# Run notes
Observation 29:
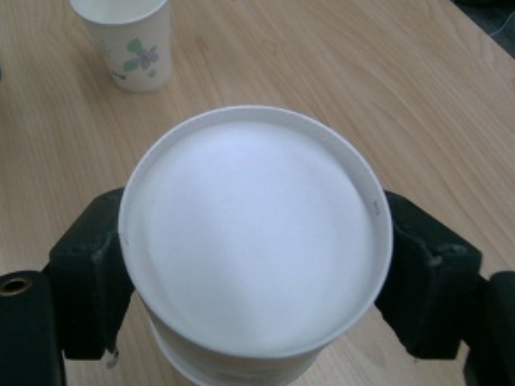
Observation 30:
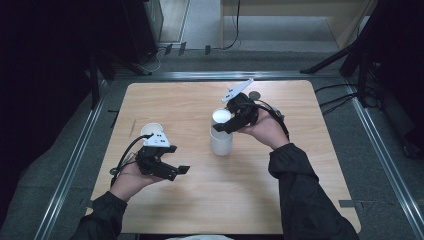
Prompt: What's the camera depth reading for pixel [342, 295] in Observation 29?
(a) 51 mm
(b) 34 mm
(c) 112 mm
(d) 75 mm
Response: (d)

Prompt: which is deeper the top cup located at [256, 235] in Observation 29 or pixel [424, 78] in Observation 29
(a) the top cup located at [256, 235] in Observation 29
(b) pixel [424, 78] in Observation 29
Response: (b)

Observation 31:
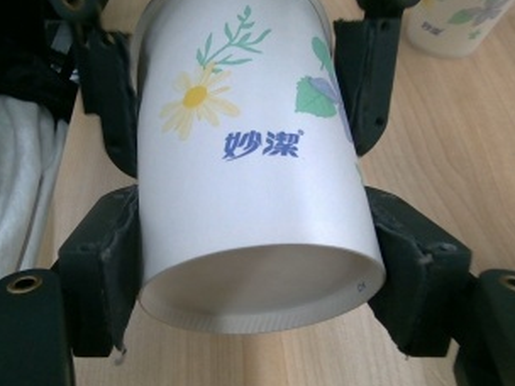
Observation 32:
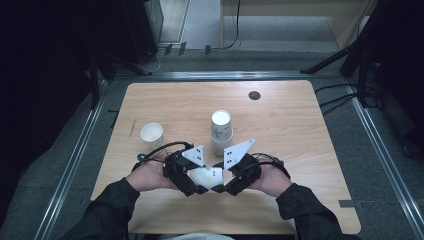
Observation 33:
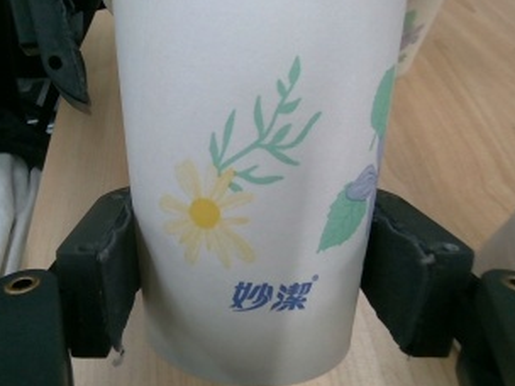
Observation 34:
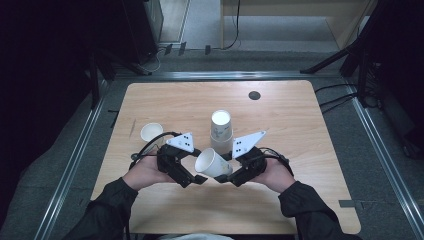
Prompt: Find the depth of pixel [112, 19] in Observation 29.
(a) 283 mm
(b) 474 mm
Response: (a)

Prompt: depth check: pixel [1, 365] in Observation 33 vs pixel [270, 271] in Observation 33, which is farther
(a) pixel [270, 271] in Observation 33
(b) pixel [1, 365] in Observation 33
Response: (a)

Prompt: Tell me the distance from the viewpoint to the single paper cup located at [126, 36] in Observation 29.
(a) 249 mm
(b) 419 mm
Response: (a)

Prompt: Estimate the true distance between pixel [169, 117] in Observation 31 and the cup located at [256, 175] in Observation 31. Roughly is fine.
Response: 25 mm

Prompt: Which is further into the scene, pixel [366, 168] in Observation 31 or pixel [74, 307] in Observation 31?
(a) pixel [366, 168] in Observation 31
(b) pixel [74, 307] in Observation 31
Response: (a)

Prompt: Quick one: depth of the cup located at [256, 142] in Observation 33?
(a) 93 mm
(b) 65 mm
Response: (b)

